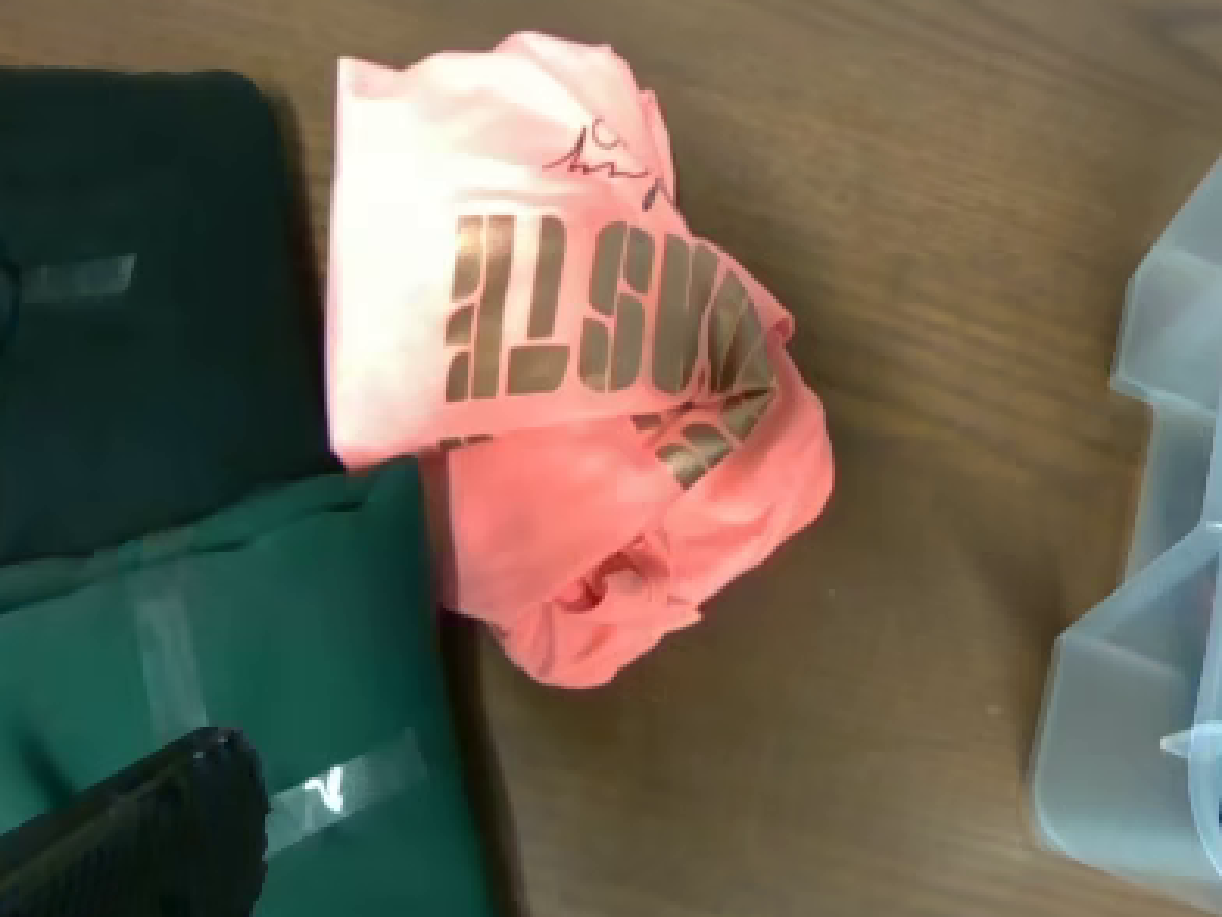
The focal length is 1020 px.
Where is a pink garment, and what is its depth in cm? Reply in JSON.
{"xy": [553, 338], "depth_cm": 31.0}
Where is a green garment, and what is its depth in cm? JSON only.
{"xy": [1, 709], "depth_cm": 23.6}
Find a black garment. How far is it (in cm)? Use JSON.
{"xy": [144, 413], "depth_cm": 28.7}
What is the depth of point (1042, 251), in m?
0.41
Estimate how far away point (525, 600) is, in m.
0.30
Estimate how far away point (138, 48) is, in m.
0.38
